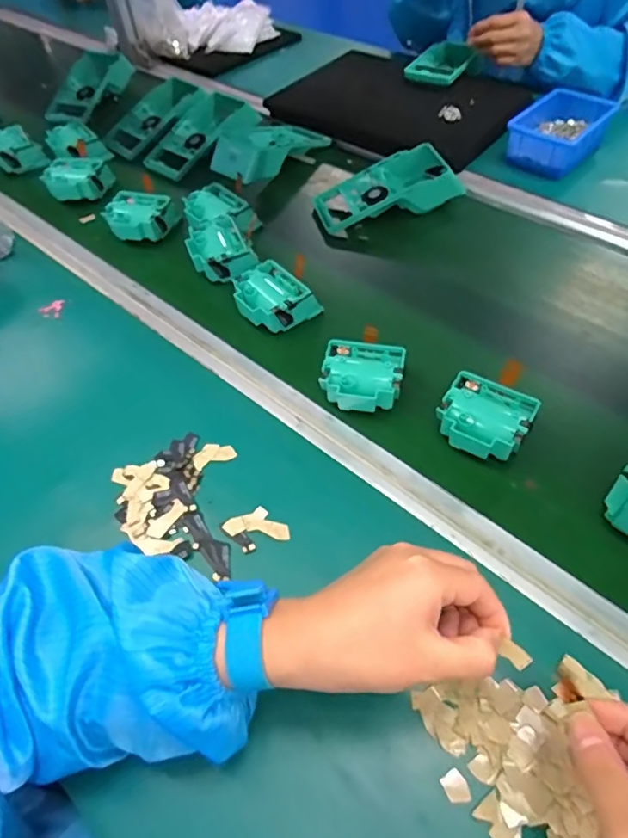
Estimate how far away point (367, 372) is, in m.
0.49
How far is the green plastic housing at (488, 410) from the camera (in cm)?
46.8
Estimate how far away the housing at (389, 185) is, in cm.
69.9
